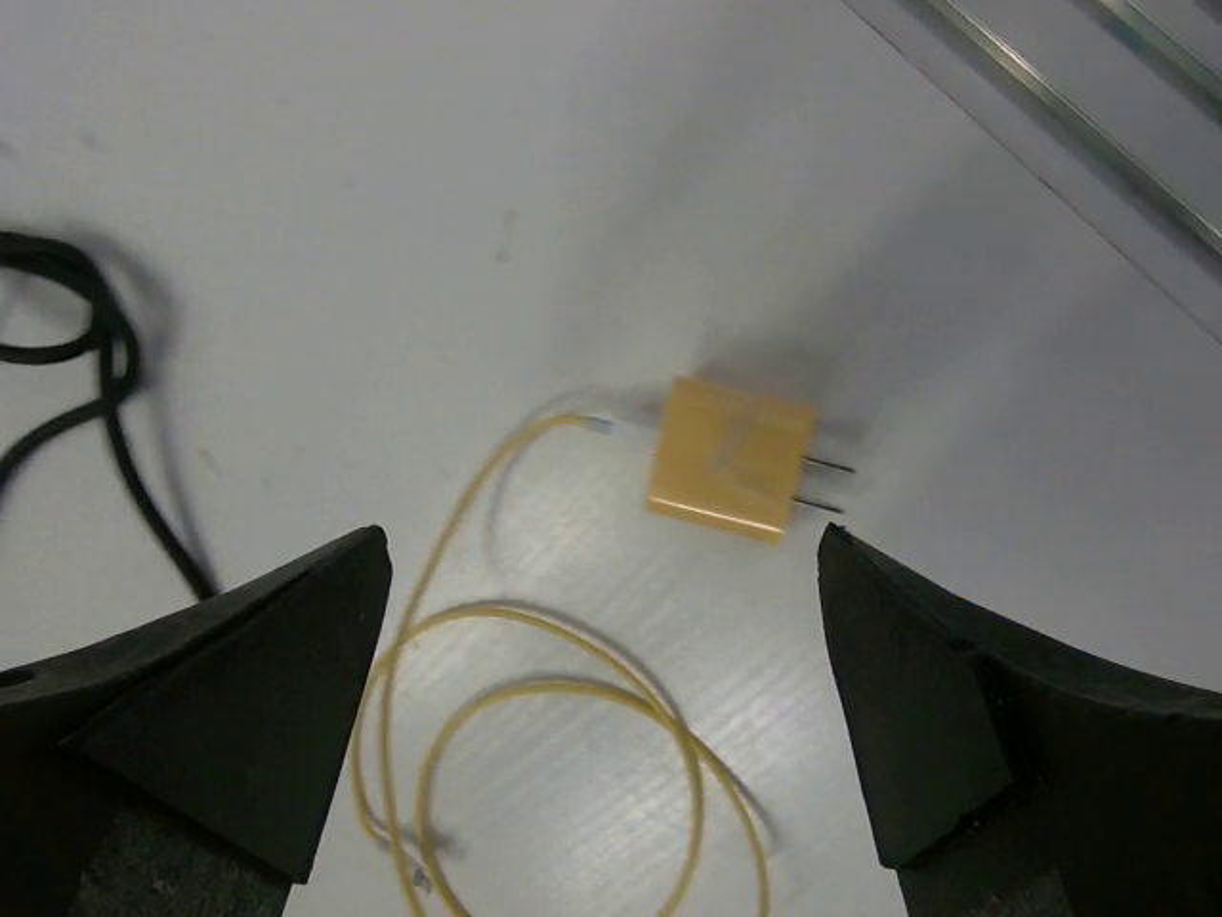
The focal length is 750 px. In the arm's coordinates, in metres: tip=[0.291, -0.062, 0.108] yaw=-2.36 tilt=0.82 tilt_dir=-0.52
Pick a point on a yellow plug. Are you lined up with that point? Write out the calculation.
Yellow plug: pixel (732, 447)
Where the gripper would land if lowered vertically: (683, 494)
Error right in the picture ≈ 0.014 m
Error up in the picture ≈ 0.014 m
Picture right, in the arm's axes = (cos(yaw), sin(yaw)) = (cos(-2.36), sin(-2.36)) = (-0.710, -0.704)
Picture up, in the arm's axes = (-sin(yaw), cos(yaw)) = (0.704, -0.710)
Move = error right × picture right + error up × picture up = 0.014 × (-0.710, -0.704) + 0.014 × (0.704, -0.710) = (0.000, -0.020) m
Target = tip + move = (0.291, -0.062) + (0.000, -0.020) = (0.291, -0.082) m
Length of the move = √(0.000² + (-0.020)²) = 0.02000 m
Lined up (within 0.02 m)? 0.02000 ≥ 0.02, so no
